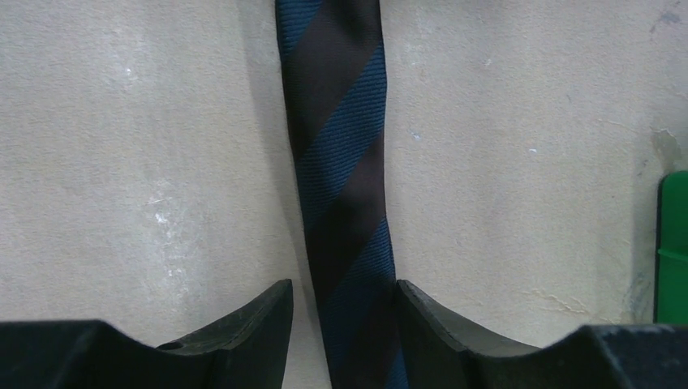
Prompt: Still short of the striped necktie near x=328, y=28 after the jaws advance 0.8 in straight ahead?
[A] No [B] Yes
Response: B

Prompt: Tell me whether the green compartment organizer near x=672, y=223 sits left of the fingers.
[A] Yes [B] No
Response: B

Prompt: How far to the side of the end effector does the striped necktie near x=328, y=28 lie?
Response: 0.2 in to the left.

